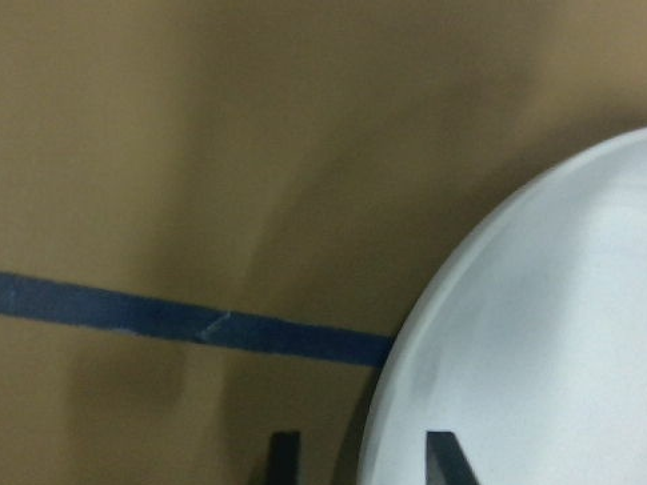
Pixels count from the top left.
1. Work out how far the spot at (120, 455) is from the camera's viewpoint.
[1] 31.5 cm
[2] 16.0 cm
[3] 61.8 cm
2
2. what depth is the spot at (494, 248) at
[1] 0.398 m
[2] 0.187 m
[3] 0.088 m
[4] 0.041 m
2
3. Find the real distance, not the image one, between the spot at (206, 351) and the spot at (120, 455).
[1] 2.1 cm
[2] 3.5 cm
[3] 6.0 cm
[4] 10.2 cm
2
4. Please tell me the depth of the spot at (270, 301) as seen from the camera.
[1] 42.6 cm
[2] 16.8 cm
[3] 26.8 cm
2
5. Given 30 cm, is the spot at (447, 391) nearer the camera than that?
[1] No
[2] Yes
2
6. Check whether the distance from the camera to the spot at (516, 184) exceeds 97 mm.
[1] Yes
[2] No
1
